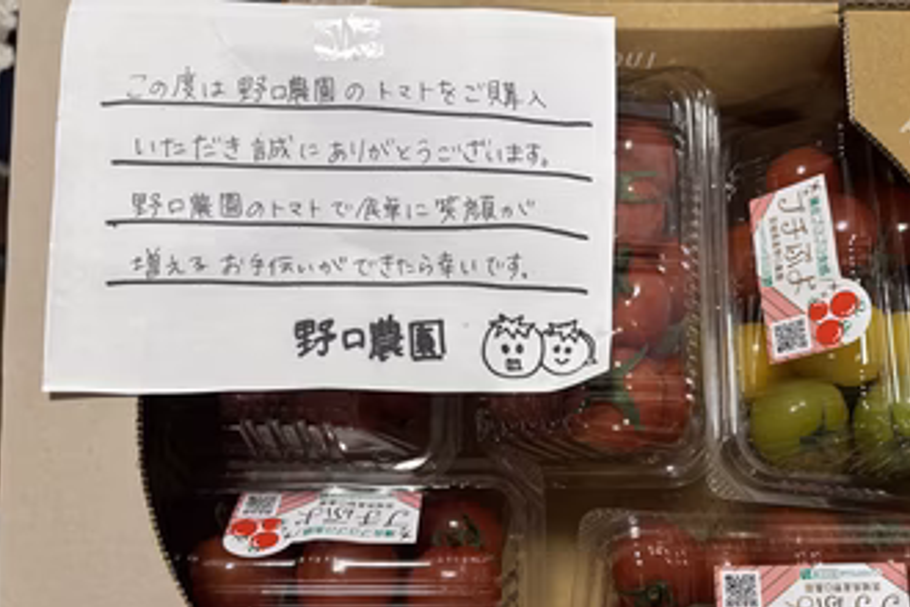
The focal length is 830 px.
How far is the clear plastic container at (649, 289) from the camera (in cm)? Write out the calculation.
Endpoints: (621, 71), (597, 483)
Real span ~ 15.2 cm
Apparent span = sqrt((621 - 597)**2 + (483 - 71)**2) = 413 px
Depth = focal length * real span / apparent span = 830 * 15.2 / 413 = 30.5 cm
